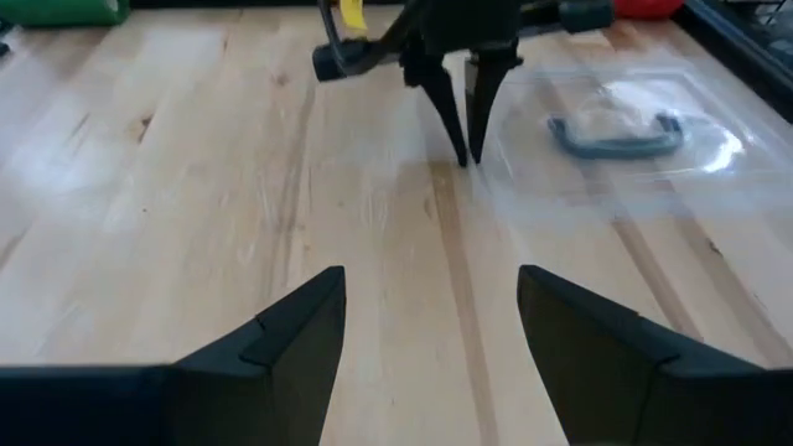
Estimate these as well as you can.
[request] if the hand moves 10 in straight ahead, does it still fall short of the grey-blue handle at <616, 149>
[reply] no
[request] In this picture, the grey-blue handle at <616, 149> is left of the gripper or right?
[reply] right
